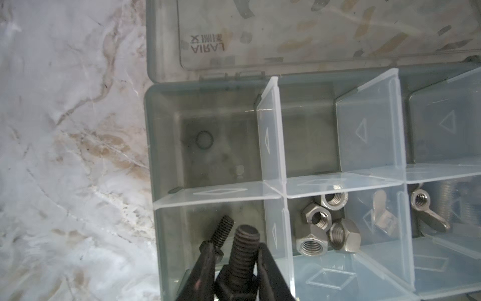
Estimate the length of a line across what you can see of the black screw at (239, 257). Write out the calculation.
True span ≈ 1.2 cm
Edge pixels: (230, 256), (255, 261)
Span in pixels = √((255 - 230)² + (261 - 256)²) = 25 px
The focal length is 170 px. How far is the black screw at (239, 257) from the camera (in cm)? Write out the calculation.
Distance from the camera = focal length · true span / span in pixels = 170 · 1.2 / 25 = 8.2 cm
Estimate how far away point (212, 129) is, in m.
0.145
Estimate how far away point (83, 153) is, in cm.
14.2
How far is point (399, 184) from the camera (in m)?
0.097
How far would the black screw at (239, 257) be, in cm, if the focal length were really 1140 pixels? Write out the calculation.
Distance from the camera = focal length · true span / span in pixels = 1140 · 1.2 / 25 = 54.7 cm
